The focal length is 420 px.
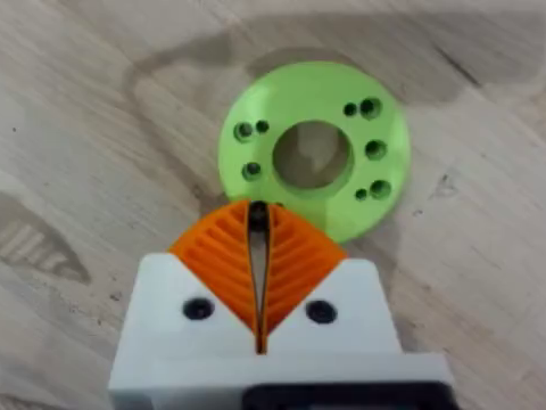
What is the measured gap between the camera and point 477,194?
0.721ft

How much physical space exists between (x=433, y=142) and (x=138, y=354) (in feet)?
0.552

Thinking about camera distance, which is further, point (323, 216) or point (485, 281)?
point (485, 281)

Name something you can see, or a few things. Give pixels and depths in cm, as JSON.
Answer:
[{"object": "flat lime-green plastic disc", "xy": [314, 145], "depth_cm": 21.1}]

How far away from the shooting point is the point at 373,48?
198 mm

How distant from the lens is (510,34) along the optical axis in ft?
0.644

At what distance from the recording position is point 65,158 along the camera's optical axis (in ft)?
0.705

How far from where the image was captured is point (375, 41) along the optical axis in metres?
0.197

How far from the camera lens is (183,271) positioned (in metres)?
0.154

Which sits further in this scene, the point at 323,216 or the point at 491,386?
the point at 491,386

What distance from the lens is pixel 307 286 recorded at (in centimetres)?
15.5

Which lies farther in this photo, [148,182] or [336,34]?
[148,182]

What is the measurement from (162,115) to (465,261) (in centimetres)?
17.8

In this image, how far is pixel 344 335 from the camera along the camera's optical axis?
12.4 cm

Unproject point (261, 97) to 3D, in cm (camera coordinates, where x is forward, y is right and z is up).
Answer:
(18.6, -0.6, 4.8)

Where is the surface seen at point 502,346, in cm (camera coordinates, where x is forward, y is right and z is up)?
(24.8, 13.1, -8.1)

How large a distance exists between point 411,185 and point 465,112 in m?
0.043

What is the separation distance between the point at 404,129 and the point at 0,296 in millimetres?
245
